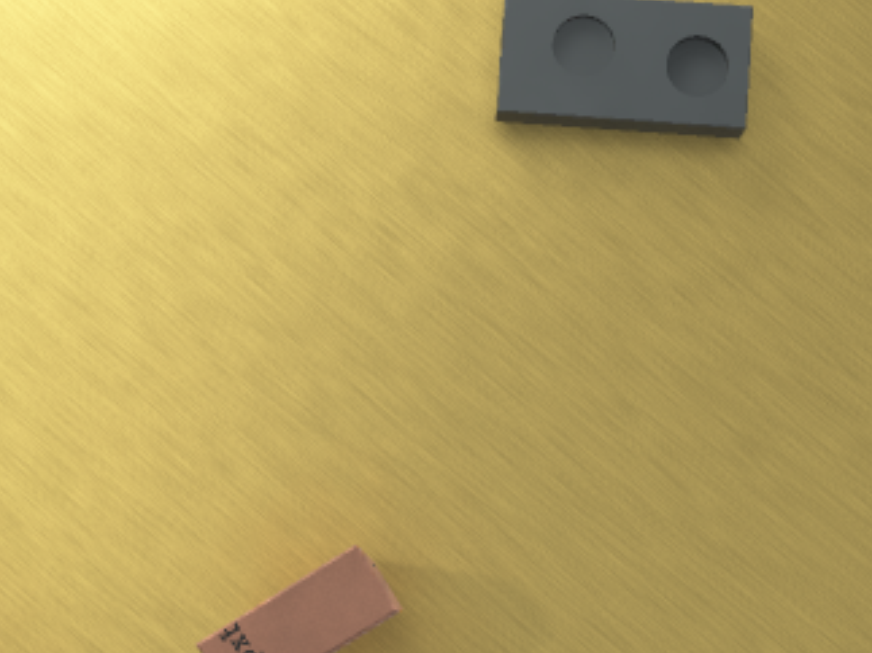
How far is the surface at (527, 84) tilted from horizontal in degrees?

0

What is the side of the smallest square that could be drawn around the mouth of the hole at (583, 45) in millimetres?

24

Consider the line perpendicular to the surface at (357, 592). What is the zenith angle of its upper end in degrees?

0

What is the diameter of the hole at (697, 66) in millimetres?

24

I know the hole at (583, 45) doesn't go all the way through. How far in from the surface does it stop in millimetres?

3

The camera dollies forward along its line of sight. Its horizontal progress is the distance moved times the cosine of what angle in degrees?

81

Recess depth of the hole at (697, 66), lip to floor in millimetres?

5

